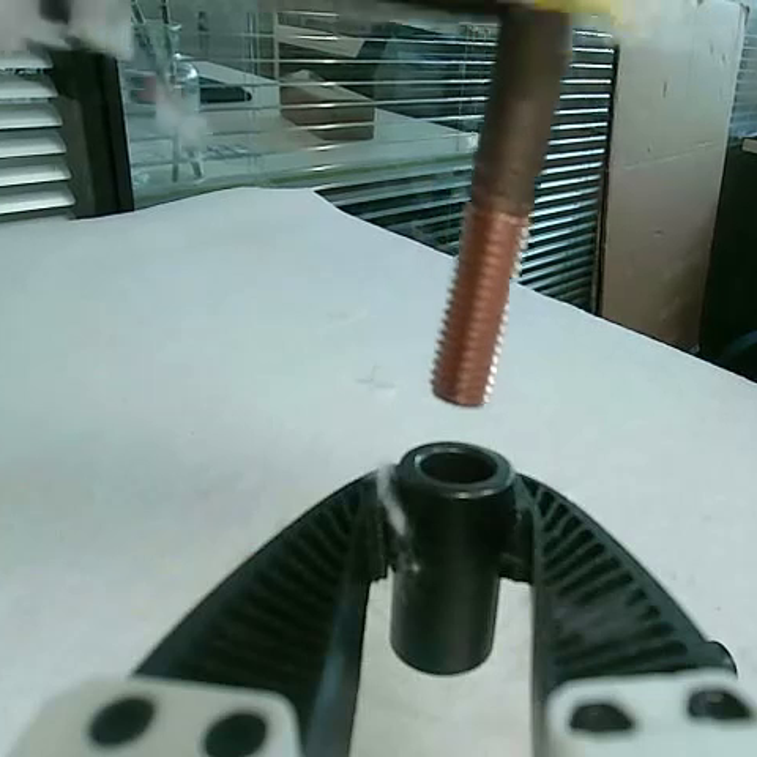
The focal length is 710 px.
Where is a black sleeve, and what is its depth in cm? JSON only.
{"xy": [451, 557], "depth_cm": 11.9}
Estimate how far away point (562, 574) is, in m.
0.101
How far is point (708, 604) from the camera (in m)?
0.288
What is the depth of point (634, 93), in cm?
123.9
